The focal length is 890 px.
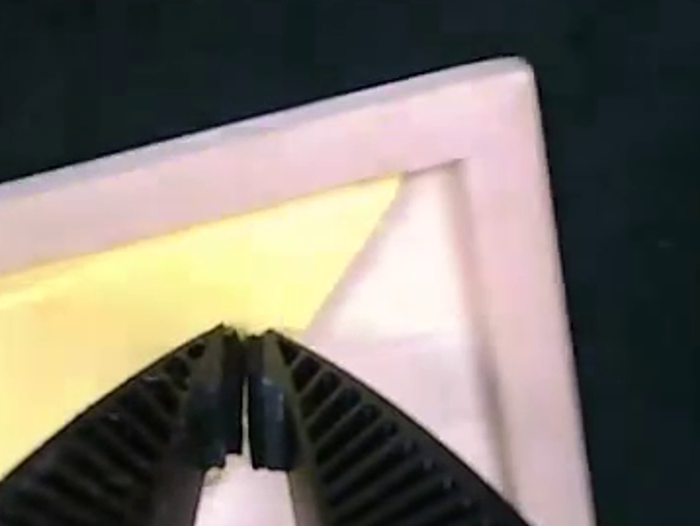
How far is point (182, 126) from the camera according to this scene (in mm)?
122

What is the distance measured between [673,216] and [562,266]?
18mm

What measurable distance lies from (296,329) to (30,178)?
0.045m

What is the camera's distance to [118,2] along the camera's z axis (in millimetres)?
114

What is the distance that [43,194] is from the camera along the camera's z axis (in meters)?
0.121

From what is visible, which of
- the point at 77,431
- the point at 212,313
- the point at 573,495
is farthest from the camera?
the point at 573,495

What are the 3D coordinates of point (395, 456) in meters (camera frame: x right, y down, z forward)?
(0.005, 0.022, 0.103)

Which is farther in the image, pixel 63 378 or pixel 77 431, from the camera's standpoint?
pixel 63 378

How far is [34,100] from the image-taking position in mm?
119

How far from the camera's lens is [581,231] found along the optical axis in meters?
0.136

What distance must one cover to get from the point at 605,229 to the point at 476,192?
0.92 inches

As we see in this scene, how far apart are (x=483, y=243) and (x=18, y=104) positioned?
68 mm

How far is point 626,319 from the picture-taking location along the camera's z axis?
0.143m

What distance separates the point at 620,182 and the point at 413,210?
0.031 meters

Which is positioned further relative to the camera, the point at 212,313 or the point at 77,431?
the point at 212,313

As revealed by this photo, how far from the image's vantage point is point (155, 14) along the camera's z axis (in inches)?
4.54

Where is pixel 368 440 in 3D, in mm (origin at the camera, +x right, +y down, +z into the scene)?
(2, 21, 105)

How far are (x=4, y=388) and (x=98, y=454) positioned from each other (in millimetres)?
39

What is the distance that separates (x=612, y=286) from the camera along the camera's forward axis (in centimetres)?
14.0

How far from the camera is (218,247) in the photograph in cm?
12.6

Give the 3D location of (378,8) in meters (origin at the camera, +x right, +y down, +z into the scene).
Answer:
(0.004, -0.034, 0.118)

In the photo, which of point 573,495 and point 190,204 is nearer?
point 190,204

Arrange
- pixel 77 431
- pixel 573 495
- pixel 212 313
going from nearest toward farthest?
pixel 77 431
pixel 212 313
pixel 573 495
